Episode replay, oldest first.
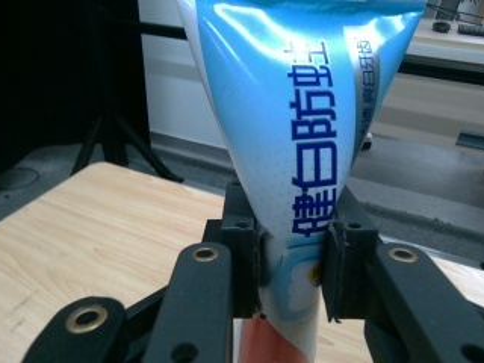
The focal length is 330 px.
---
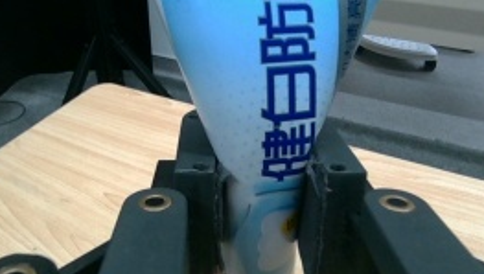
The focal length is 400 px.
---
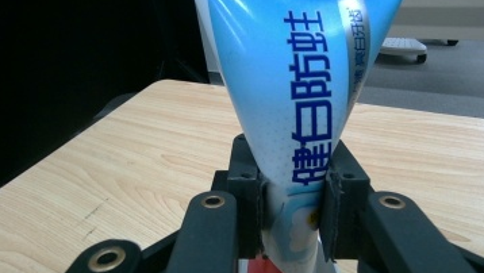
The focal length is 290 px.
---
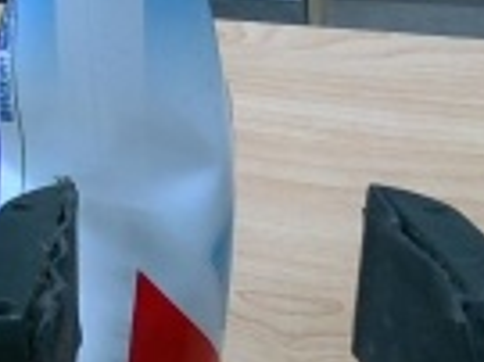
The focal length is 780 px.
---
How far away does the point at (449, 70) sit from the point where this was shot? Approx. 0.38m
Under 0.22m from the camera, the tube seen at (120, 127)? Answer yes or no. Yes
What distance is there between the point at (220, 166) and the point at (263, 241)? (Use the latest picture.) Approx. 0.19m
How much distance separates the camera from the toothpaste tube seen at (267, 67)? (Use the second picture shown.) Approx. 0.07m
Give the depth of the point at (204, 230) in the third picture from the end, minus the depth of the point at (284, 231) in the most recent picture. -0.22m
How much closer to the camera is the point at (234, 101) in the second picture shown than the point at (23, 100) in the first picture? 1.34m
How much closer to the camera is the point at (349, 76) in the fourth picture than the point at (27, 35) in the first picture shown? 0.96m
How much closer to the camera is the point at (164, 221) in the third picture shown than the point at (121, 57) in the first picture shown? 1.17m
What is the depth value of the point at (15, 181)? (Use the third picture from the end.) Approx. 0.41m
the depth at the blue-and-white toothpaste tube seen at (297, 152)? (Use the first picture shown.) Approx. 0.07m
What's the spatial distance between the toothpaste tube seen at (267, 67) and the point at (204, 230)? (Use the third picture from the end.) Approx. 0.03m
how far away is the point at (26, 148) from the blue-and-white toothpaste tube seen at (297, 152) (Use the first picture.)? Approx. 1.75m
